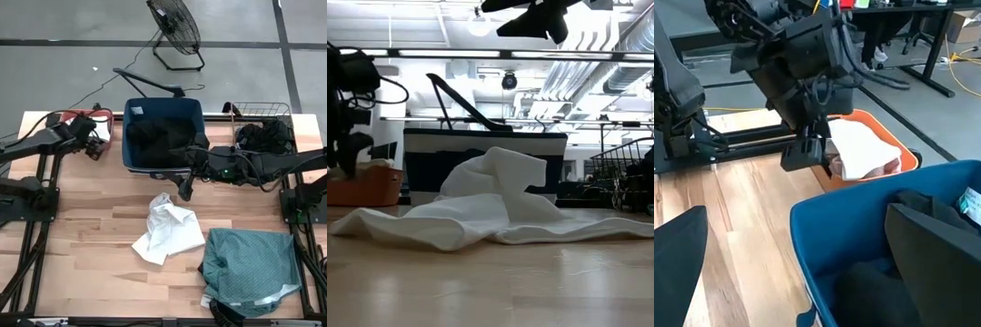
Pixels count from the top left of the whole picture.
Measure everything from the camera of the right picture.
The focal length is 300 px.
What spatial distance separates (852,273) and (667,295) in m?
0.30

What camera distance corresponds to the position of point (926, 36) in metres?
3.78

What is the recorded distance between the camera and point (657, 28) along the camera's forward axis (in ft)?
1.39

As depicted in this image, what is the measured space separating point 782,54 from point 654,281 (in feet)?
1.06

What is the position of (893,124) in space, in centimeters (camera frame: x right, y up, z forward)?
(62.3, 32.6, 263.3)

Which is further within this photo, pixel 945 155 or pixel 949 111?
pixel 949 111

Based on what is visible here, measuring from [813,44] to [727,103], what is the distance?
2.34m

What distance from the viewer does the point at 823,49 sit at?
0.33 metres

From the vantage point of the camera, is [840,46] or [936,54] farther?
[936,54]

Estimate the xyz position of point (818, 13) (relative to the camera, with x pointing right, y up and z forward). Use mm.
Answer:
(0, 163, 330)

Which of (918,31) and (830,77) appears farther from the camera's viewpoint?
(918,31)

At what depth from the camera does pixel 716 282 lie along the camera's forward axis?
0.38 meters

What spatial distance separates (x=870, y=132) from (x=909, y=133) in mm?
2051

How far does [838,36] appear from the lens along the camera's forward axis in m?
0.34

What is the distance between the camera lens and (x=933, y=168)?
1.323 feet

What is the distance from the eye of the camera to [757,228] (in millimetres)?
461

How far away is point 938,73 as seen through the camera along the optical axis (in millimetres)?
3665
